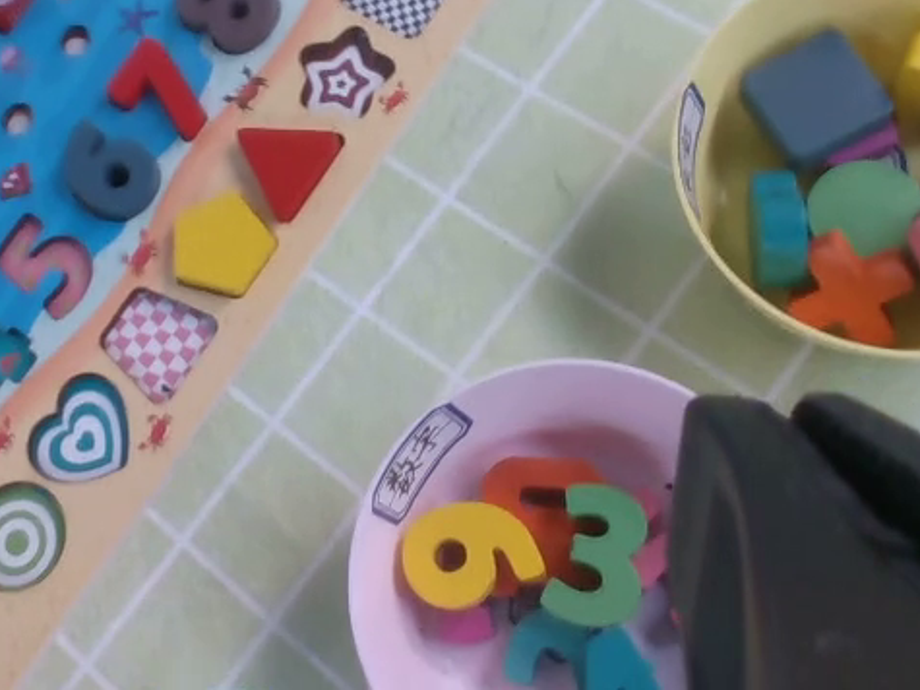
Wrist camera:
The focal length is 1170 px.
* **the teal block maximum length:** 1.3 inches
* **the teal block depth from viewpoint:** 13.3 inches
